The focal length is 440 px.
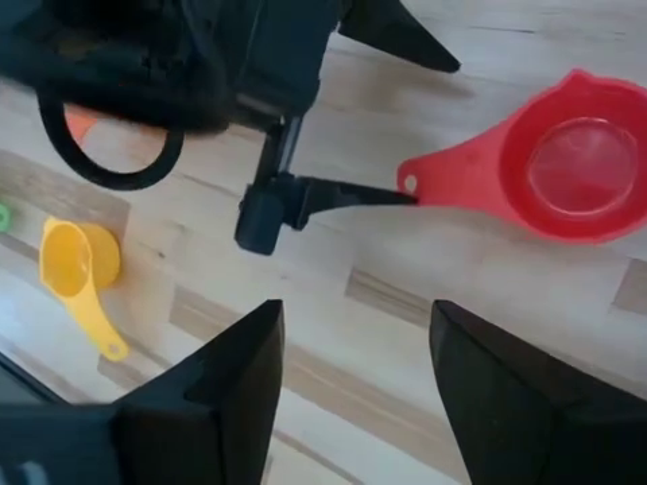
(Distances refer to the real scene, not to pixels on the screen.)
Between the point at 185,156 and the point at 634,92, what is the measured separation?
31.6 centimetres

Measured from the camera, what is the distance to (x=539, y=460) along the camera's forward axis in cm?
6.2

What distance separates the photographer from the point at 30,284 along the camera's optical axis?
0.477m

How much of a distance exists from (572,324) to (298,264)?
0.184 meters

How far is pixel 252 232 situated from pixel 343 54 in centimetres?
16.4

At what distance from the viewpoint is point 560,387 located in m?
0.064

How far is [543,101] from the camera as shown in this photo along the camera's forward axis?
21.8 centimetres

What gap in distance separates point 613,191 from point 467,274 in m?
0.092

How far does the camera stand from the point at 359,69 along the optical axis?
0.308m

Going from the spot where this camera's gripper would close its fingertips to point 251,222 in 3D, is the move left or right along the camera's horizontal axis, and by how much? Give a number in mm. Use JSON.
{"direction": "left", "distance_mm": 46}

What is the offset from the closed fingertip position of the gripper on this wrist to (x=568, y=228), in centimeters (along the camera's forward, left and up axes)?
(12.7, -12.2, 2.7)

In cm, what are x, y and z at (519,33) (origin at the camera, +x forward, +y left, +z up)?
(26.3, -11.8, 12.6)

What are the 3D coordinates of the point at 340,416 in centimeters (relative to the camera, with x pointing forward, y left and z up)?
(31.8, -1.2, -12.8)

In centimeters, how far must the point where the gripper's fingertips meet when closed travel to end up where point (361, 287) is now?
20.3

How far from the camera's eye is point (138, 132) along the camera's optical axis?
1.312 feet

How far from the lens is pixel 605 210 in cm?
23.9

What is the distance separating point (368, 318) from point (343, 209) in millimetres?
80

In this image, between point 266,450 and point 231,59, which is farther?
point 231,59

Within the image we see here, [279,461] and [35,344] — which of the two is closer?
[279,461]

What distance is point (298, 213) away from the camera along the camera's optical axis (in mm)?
230

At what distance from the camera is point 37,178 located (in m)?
0.463

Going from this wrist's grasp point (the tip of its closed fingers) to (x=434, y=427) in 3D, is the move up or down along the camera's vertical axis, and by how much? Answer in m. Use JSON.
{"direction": "down", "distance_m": 0.103}

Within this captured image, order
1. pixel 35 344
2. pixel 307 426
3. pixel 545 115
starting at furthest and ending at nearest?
pixel 35 344 > pixel 307 426 > pixel 545 115

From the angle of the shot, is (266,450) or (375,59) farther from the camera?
(375,59)

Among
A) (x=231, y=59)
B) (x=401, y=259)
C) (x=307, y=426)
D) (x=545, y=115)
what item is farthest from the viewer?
(x=307, y=426)

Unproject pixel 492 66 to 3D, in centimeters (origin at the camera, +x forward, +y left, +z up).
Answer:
(27.0, -10.4, 10.8)

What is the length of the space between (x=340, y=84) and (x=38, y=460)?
0.311 metres
